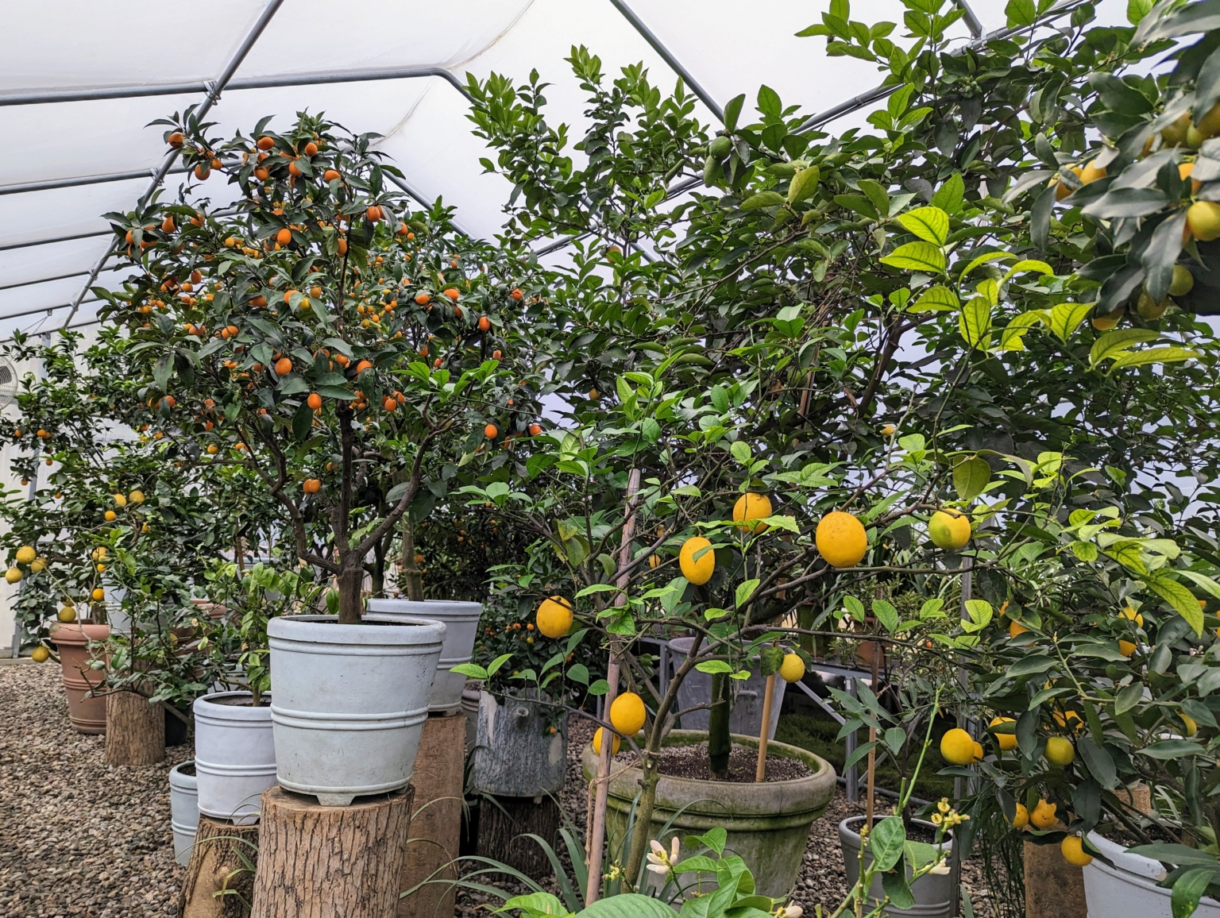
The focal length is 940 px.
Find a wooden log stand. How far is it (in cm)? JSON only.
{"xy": [220, 870], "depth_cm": 251.5}
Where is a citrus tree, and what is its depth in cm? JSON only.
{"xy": [318, 337], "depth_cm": 203.2}
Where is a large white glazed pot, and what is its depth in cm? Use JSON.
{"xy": [350, 701], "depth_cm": 202.5}
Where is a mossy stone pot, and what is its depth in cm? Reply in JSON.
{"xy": [728, 808], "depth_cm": 221.5}
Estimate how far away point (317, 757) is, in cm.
204.5
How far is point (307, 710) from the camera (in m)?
2.03
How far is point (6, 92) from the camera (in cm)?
369.6
